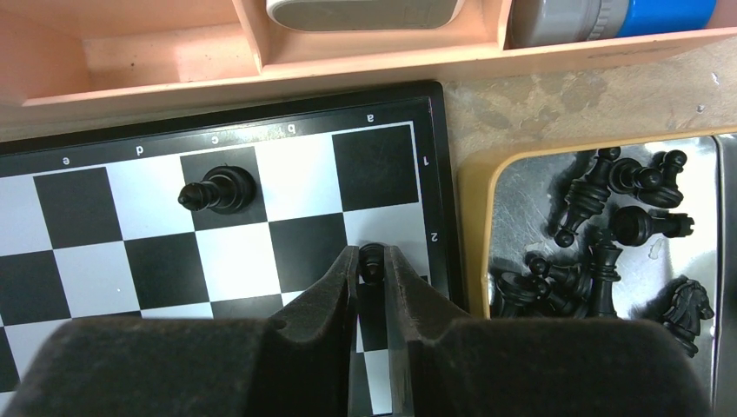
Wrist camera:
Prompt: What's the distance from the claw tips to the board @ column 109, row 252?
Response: 11.3 centimetres.

